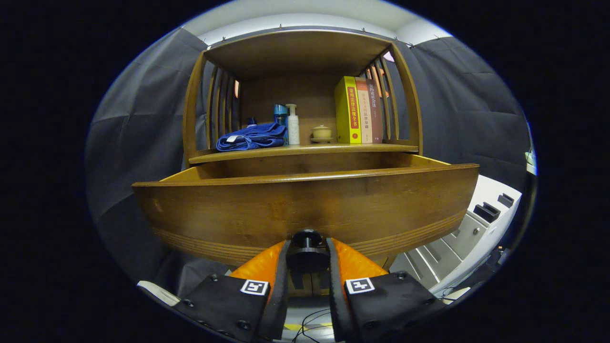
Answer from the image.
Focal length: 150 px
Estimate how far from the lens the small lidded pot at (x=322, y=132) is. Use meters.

About 0.580 m.

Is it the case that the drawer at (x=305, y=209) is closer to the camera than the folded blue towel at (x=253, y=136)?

Yep.

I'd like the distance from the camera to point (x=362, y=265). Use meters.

About 0.088 m.

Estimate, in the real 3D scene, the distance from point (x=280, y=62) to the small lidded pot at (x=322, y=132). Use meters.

About 0.383 m.

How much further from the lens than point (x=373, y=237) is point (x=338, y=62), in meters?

About 0.298 m.

